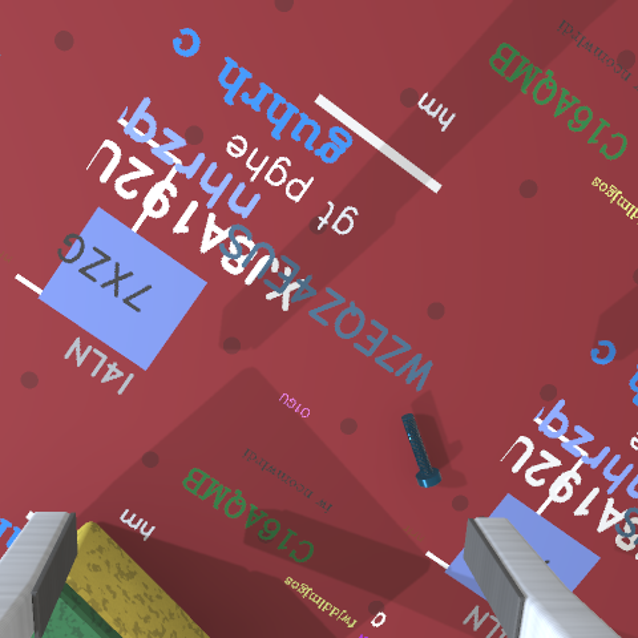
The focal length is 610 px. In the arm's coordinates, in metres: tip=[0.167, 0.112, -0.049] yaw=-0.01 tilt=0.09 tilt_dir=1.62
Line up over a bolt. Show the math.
Bolt: pixel (420, 453)
Going straight down, the gripper lands at: (267, 477)
Gap right in the picture ≈ 0.047 m
Gap up in the picture ≈ 0.011 m
Picture right, in the arm's axes = (cos(yaw), sin(yaw)) = (cos(-0.01), sin(-0.01)) = (1.000, -0.010)
Picture up, in the arm's axes = (-sin(yaw), cos(yaw)) = (0.010, 1.000)
Move = gap right × picture right + gap up × picture up = 0.047 × (1.000, -0.010) + 0.011 × (0.010, 1.000) = (0.047, 0.011) m
Goal = tip + move = (0.167, 0.112) + (0.047, 0.011) = (0.214, 0.123) m
Length of the move = √(0.047² + 0.011²) = 0.048 m
Lined up already (within 0.02 m)? 0.048 ≥ 0.02, so no
